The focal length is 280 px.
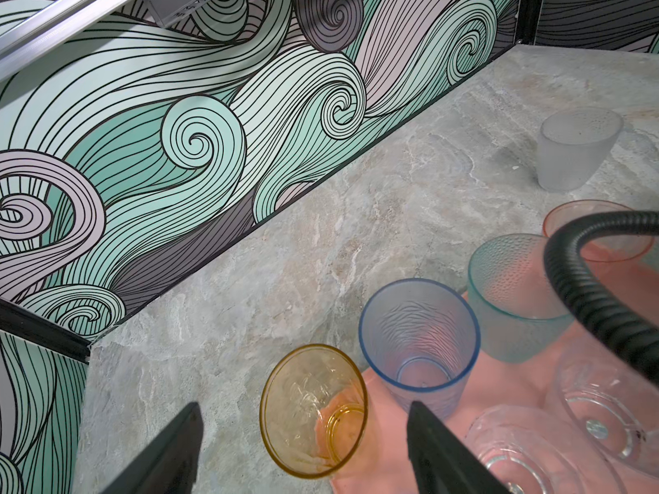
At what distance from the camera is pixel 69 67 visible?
0.356 m

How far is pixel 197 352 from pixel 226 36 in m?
0.481

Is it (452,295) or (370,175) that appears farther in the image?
(370,175)

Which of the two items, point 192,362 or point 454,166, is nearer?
point 192,362

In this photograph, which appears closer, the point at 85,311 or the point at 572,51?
the point at 85,311

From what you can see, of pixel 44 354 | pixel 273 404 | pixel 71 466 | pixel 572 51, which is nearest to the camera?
pixel 273 404

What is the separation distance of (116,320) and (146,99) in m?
0.437

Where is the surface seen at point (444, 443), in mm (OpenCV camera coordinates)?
(30, 49, 75)

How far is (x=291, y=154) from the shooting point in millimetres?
589

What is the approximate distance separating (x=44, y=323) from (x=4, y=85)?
39.5cm

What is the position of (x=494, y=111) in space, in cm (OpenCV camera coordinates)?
(31.3, -24.3, 56.9)

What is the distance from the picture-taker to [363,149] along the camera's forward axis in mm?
665

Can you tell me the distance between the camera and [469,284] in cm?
25.5

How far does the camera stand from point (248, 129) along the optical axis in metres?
0.520

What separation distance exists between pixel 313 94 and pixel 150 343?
542 mm

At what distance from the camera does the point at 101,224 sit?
46.7 cm

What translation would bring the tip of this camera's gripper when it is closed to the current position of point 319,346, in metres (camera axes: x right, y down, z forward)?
(0.000, 0.024, 0.130)

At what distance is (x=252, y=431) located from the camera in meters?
0.341

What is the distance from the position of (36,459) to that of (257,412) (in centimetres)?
37.5

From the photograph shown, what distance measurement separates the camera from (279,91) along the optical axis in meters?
0.516

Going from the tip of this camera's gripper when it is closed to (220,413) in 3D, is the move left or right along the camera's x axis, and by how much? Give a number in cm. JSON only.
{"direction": "left", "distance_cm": 14.1}

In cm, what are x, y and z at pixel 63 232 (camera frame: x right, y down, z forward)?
(-46.6, -2.4, 44.3)

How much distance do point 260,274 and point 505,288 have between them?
1.224 feet

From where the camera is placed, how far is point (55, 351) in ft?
1.641

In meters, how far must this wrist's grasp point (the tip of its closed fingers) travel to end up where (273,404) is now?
0.142

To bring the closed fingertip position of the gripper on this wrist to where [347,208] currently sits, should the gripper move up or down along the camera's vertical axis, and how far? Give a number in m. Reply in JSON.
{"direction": "up", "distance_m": 0.119}

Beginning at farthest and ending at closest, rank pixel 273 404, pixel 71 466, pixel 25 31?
1. pixel 71 466
2. pixel 25 31
3. pixel 273 404
